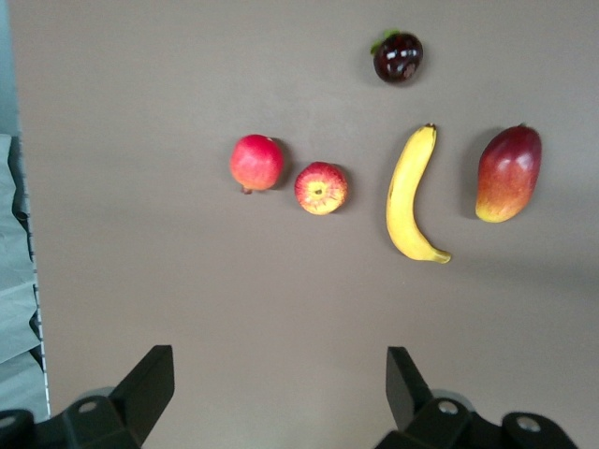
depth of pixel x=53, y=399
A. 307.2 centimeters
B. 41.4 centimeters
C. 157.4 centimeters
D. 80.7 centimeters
D. 80.7 centimeters
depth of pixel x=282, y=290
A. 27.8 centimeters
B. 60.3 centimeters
B. 60.3 centimeters
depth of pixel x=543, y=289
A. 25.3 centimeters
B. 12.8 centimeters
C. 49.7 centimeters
C. 49.7 centimeters
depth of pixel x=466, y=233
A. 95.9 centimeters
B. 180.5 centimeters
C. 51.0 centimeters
C. 51.0 centimeters
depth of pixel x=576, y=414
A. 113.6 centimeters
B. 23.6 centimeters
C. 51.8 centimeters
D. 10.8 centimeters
C. 51.8 centimeters
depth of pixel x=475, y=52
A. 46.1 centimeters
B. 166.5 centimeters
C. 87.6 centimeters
A. 46.1 centimeters
